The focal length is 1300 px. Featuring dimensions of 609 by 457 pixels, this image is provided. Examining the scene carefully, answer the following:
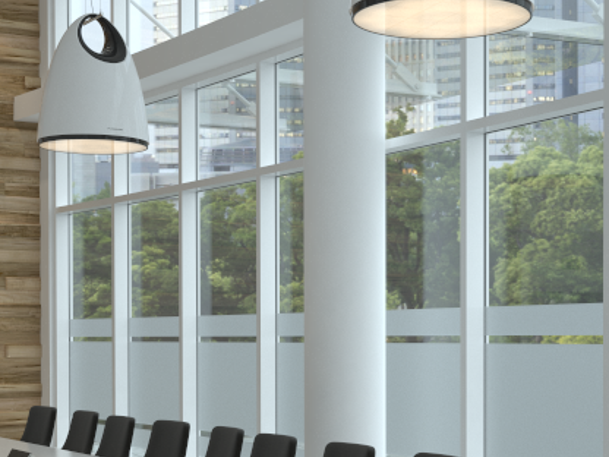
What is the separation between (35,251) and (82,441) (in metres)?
6.56

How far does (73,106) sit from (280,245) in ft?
10.0

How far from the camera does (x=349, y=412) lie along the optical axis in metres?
10.1

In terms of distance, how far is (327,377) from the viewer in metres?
10.1

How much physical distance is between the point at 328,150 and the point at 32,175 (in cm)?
735

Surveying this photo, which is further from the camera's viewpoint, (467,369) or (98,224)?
(98,224)

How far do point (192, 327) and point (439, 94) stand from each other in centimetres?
458

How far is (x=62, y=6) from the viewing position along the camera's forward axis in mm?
16727

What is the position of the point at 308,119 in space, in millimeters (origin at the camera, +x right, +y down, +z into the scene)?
(33, -857, 10457)

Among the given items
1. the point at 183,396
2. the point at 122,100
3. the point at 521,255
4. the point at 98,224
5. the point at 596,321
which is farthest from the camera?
the point at 98,224

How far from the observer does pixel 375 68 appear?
10410 mm

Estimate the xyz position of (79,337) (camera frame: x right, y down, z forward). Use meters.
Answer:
(-2.79, 1.36, 16.19)

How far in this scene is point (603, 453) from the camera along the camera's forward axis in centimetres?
839

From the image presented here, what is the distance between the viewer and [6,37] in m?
16.7

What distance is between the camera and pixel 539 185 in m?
9.37

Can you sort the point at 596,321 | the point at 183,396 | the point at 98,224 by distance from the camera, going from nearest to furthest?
the point at 596,321, the point at 183,396, the point at 98,224

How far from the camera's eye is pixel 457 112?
10288 mm

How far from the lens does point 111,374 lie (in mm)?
15461

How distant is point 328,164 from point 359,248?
697 mm

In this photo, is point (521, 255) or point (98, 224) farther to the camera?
point (98, 224)

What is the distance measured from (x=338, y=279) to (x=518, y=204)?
1.55 meters

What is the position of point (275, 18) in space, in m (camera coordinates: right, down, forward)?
(-0.25, -1.84, 11.71)
